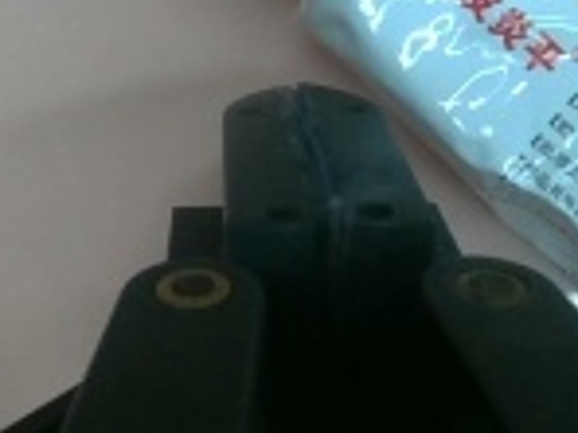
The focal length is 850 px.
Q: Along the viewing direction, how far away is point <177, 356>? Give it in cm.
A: 6.5 centimetres
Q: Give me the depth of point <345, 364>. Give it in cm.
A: 8.2 centimetres
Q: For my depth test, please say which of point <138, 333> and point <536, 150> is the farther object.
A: point <536, 150>
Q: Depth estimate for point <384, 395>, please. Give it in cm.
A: 8.3 centimetres
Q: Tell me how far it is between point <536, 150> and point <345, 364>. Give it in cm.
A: 3.6 centimetres
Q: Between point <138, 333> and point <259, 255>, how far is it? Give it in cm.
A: 1.5 centimetres
